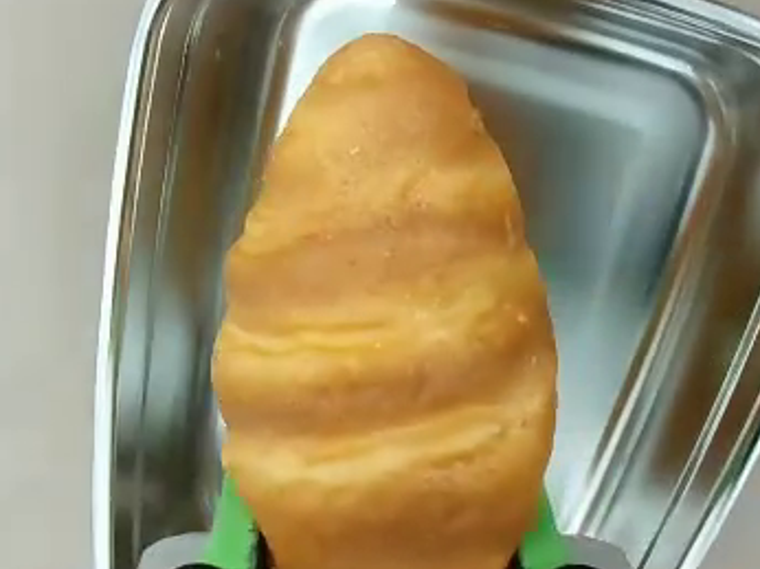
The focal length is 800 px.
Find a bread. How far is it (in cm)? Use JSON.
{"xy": [385, 356], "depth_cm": 10.3}
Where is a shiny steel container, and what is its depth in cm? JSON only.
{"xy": [677, 143], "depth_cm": 17.0}
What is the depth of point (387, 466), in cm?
10.3
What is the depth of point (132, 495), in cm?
17.4
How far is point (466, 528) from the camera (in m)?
0.104
